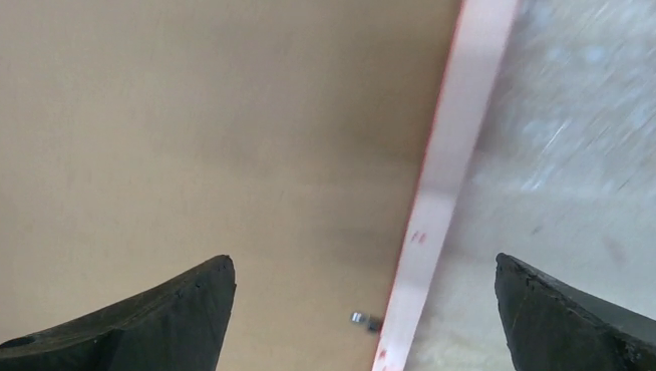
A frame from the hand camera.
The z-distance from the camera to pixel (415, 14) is 15 cm.
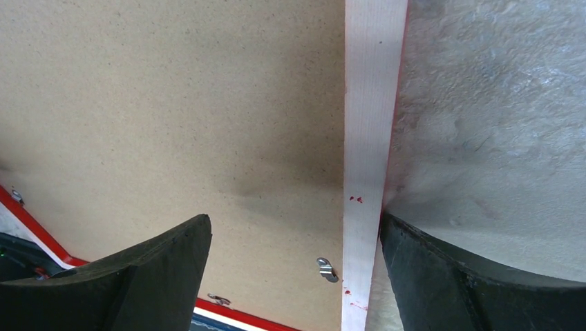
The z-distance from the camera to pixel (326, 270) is 19 cm.
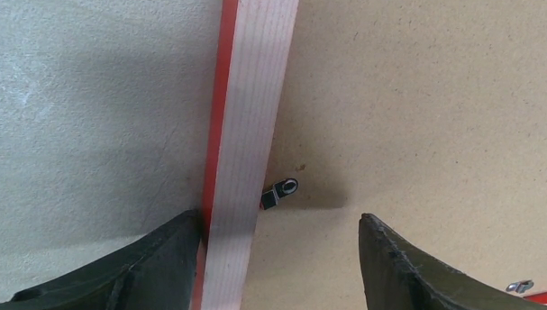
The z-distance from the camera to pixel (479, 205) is 20 cm.
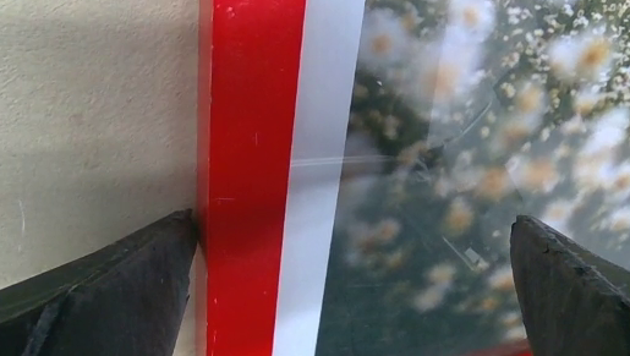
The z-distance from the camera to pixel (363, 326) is 19 cm.
